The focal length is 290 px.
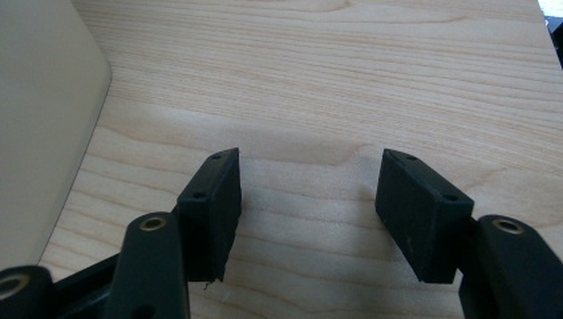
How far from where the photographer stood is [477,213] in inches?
4.22

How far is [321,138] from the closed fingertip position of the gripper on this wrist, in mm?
21

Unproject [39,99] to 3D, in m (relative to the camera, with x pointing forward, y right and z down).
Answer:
(0.097, -0.082, -0.020)

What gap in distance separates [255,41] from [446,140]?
0.105 m

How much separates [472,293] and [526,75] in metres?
0.129

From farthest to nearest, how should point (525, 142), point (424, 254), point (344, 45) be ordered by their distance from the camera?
point (344, 45) → point (525, 142) → point (424, 254)

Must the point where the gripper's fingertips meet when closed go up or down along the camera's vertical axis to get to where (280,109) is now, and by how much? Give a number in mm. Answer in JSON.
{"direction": "up", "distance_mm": 29}

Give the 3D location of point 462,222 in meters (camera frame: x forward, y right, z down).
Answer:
(0.066, 0.042, 0.015)

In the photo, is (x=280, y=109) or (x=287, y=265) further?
(x=280, y=109)

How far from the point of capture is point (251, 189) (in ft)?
0.372

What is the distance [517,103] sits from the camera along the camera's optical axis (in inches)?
5.19

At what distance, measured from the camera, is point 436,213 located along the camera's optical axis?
6.6cm

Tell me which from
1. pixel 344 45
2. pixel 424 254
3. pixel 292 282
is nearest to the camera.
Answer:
pixel 424 254

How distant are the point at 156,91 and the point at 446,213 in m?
0.130

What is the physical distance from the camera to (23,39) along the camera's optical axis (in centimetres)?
9.1

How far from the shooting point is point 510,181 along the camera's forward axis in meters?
0.113

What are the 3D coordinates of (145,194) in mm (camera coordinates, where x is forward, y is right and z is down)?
(113, -53, 14)

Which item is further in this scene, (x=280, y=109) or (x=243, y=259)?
(x=280, y=109)

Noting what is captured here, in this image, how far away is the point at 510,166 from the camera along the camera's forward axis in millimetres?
116

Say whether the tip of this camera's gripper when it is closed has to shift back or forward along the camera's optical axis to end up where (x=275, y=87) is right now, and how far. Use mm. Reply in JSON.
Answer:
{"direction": "forward", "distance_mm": 26}

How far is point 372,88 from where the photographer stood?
0.451 feet

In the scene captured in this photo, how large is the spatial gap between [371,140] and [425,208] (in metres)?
0.057

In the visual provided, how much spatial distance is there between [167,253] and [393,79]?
128 millimetres

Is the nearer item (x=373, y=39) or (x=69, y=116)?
(x=69, y=116)

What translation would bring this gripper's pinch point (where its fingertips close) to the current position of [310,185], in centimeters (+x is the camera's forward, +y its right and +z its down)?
(0.2, 0.3, 0.4)

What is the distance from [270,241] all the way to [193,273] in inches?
1.47

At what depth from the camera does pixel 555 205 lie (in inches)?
4.26
